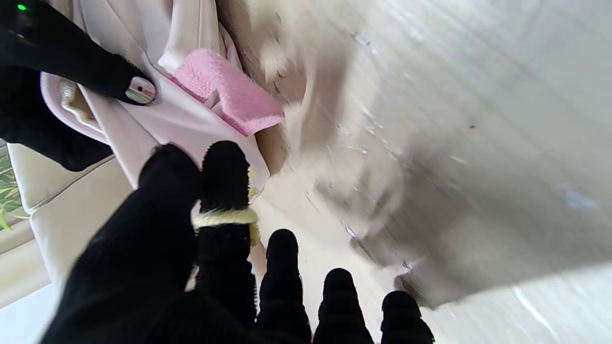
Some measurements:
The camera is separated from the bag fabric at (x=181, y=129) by 17.6 cm.
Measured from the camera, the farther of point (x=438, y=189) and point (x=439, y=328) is point (x=439, y=328).
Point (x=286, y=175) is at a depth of 25.1 cm.
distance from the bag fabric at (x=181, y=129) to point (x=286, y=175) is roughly 10.6 cm
